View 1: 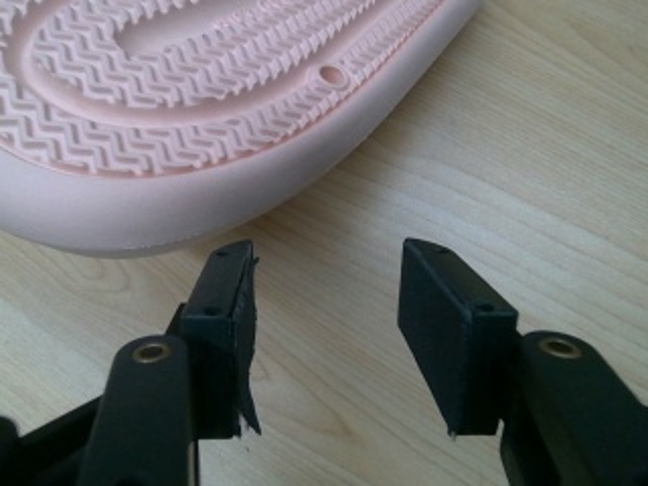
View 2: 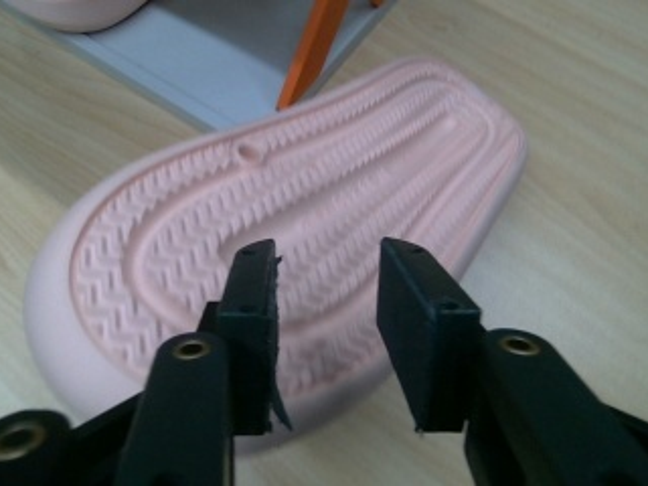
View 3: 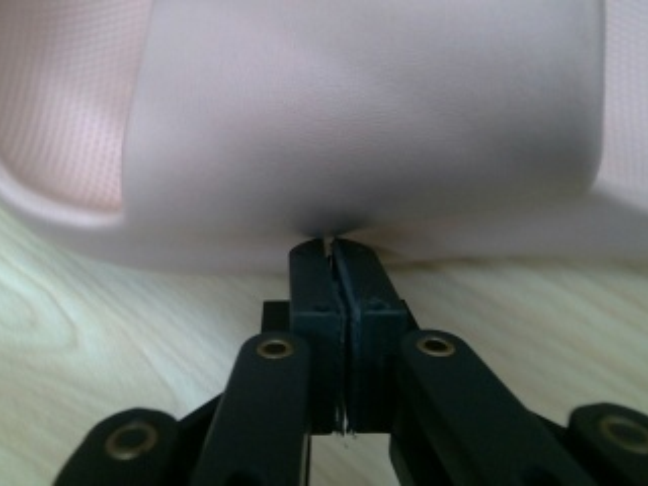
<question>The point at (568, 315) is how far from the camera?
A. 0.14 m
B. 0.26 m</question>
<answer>A</answer>
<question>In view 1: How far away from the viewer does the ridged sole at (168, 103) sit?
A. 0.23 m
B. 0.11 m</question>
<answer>B</answer>
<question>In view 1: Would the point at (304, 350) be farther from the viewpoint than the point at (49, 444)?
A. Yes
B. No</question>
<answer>A</answer>
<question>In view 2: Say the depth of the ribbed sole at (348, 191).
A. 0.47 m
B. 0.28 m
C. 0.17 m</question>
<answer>C</answer>
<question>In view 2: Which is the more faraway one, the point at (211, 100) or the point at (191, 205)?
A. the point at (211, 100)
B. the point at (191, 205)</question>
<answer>A</answer>
